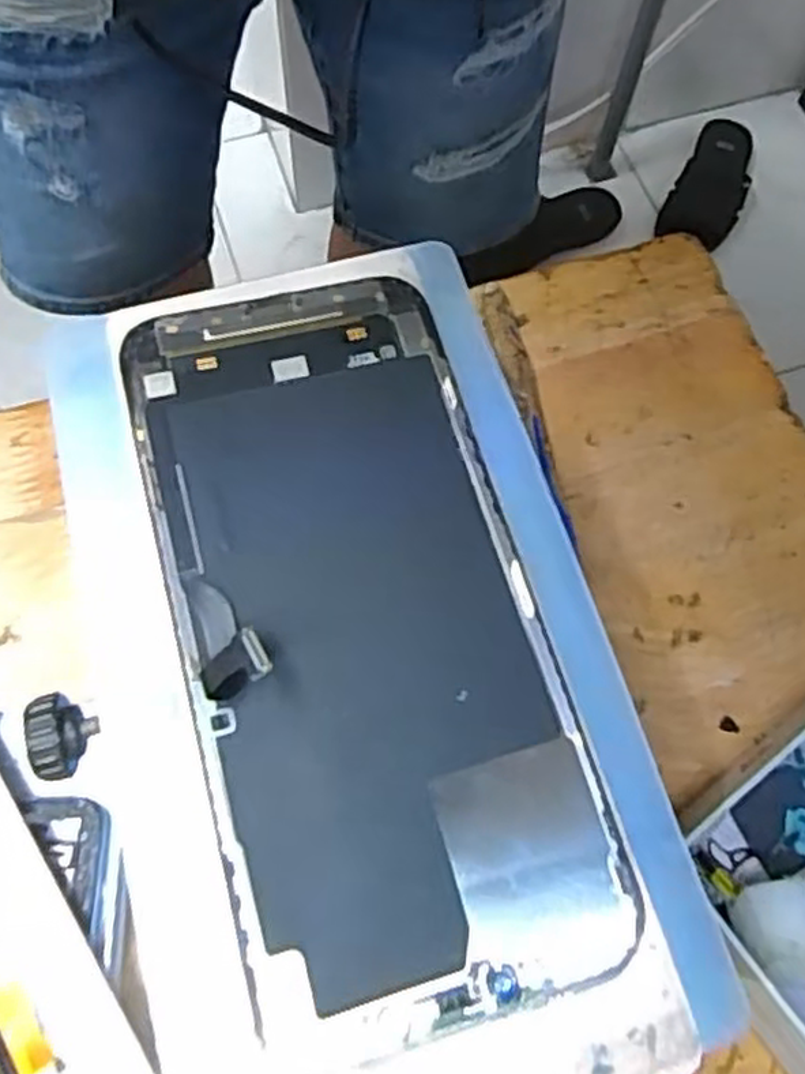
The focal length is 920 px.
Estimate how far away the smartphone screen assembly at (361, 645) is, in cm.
19.6
